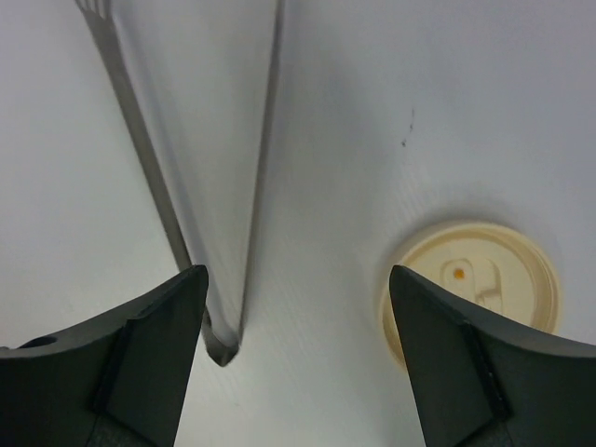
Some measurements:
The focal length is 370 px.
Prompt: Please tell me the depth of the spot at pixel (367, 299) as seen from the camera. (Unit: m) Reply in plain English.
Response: Relative to the camera, the spot at pixel (367, 299) sits at a depth of 0.245 m.

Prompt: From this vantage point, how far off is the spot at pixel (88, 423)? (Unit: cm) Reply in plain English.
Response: Seen from the camera, the spot at pixel (88, 423) lies at a depth of 6.8 cm.

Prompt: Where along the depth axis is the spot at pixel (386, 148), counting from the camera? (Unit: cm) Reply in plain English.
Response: The spot at pixel (386, 148) is at a depth of 22.8 cm.

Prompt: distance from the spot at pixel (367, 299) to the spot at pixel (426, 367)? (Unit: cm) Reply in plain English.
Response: In the real scene, the spot at pixel (367, 299) and the spot at pixel (426, 367) are separated by 13.7 cm, point to point.

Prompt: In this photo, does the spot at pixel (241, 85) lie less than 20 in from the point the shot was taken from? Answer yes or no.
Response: yes

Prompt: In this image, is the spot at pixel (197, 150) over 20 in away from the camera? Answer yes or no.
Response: no

